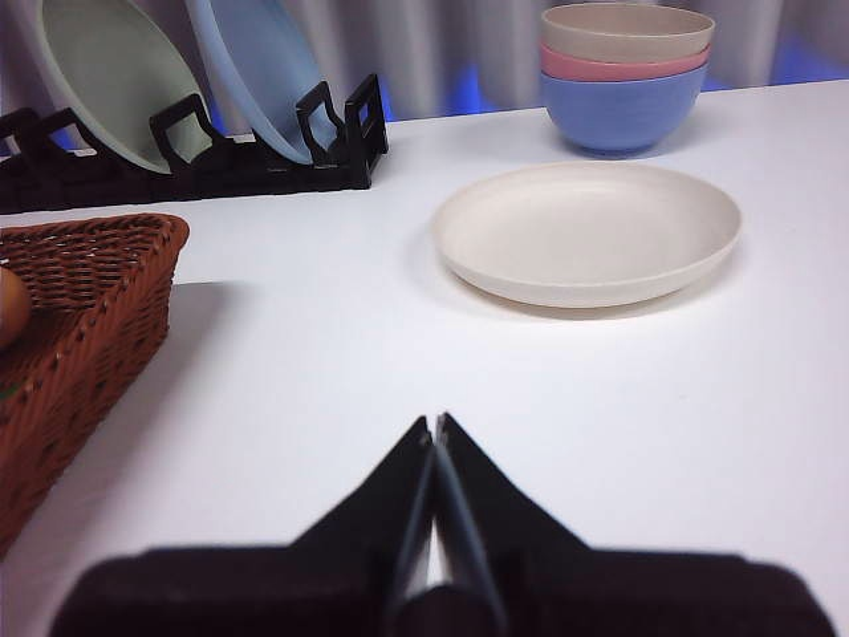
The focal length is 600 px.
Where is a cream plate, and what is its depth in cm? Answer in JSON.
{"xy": [590, 232], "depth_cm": 43.8}
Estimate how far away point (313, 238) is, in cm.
49.0
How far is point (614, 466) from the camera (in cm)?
26.2
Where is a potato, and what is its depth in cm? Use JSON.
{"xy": [12, 308], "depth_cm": 33.2}
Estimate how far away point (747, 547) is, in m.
0.224
